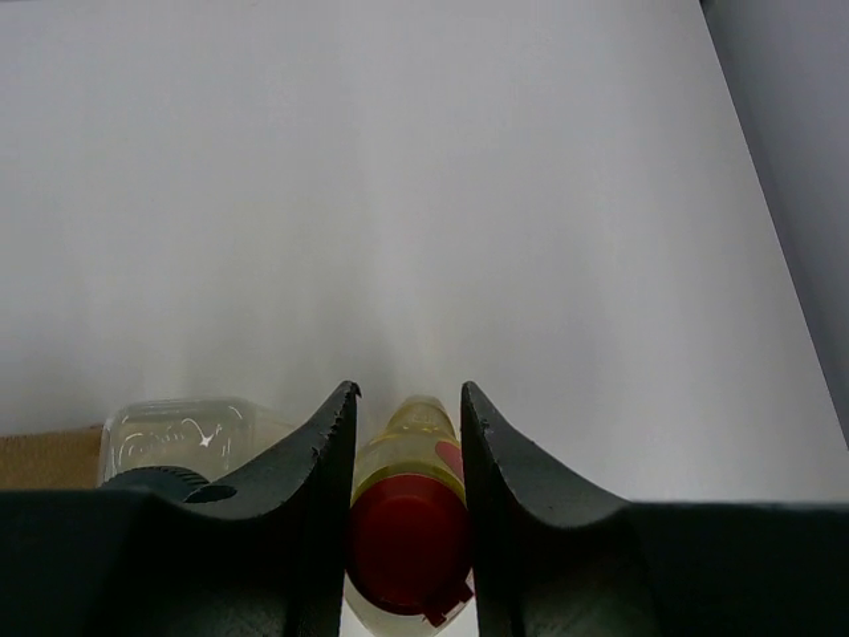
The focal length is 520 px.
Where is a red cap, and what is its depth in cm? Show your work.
Pixel: (407, 531)
Edge pixels: (348, 550), (470, 550)
Size in pixels = 470 - 348 = 122 px
Physical size ~ 2.4 cm
Distance from the camera = focal length * physical size / size in pixels = 520 * 2.4 / 122 = 10.2 cm
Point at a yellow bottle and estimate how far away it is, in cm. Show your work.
Pixel: (407, 584)
Edge pixels: (350, 516), (467, 516)
Size in pixels = 467 - 350 = 117 px
Physical size ~ 2.3 cm
Distance from the camera = focal length * physical size / size in pixels = 520 * 2.3 / 117 = 10.2 cm
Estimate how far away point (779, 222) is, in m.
0.380
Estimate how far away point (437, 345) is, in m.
0.325
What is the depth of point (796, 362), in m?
0.326
